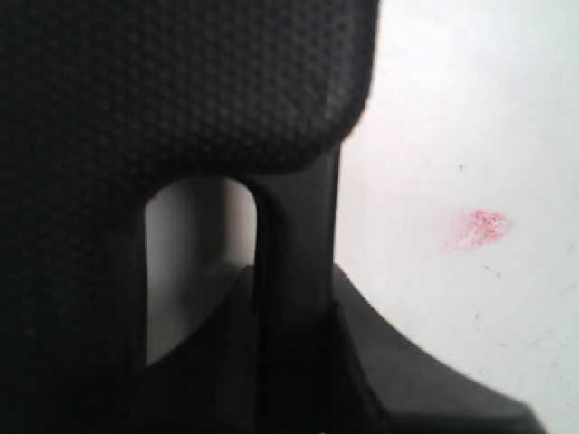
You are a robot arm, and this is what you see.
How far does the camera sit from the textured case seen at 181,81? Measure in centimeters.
6.1 centimeters.
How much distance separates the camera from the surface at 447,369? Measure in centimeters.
7.0 centimeters.
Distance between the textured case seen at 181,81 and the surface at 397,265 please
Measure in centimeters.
10.2 centimeters.
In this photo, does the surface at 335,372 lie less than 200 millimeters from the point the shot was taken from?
Yes.
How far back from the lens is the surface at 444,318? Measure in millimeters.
151 millimeters.
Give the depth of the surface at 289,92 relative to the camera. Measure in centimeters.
6.5 centimeters.
